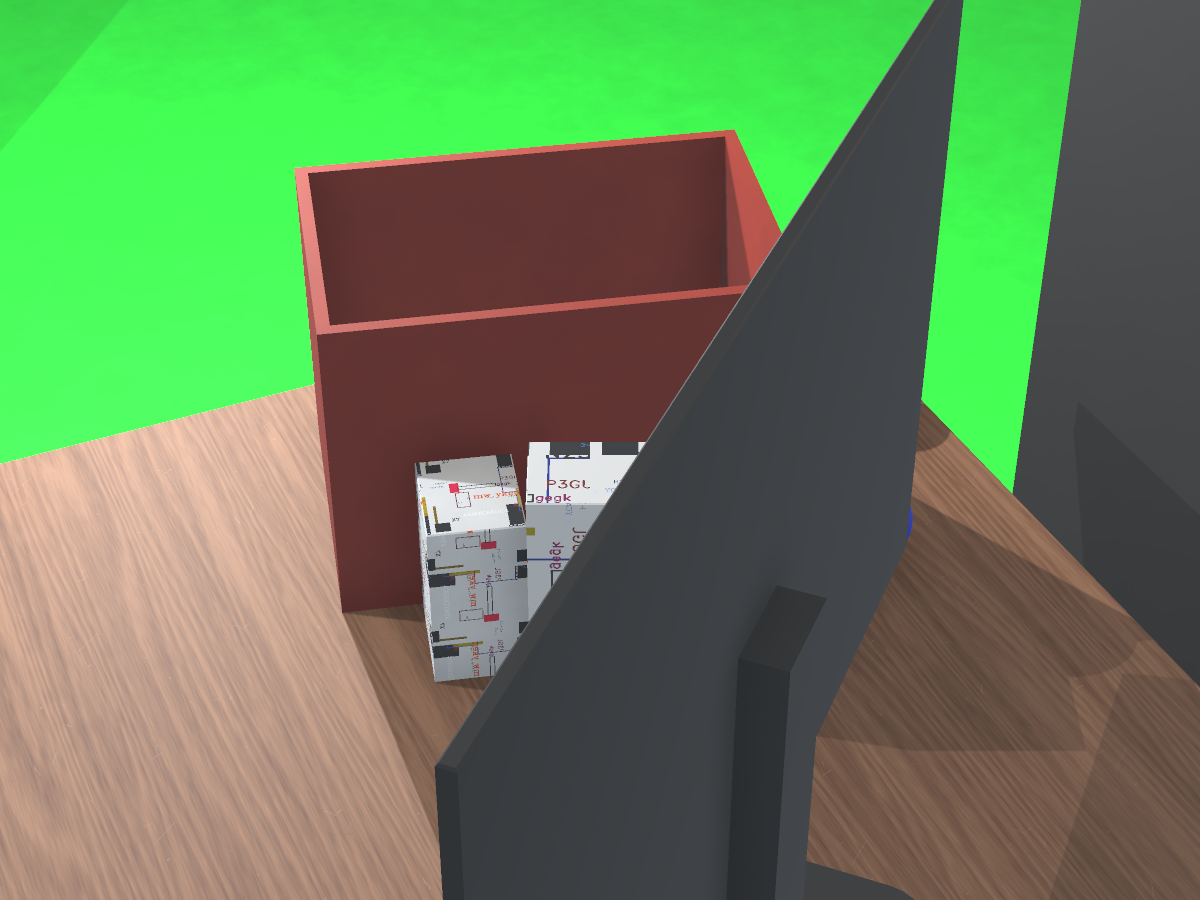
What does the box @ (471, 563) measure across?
Around 0.06 m across.
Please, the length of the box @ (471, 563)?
Around 0.14 m long.
